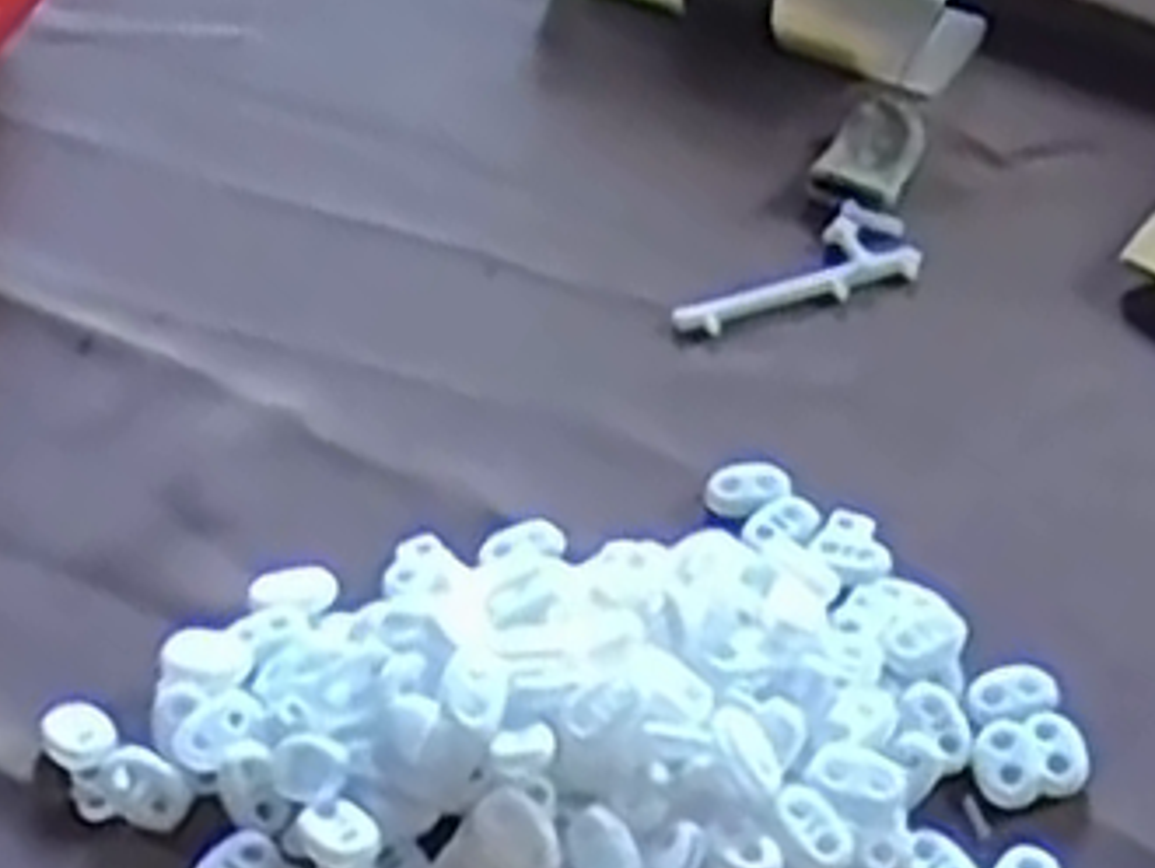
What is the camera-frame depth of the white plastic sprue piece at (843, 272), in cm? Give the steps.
Edge pixels: (668, 323), (920, 250)
Real size parallel to the image plane ≈ 7.8 cm
Apparent size = √((920 − 668)² + (323 − 250)²) = 262 px
Focal length ≈ 2030 px
Depth = focal length × real size ÷ apparent size = 2030 × 7.8 ÷ 262 = 60.4 cm
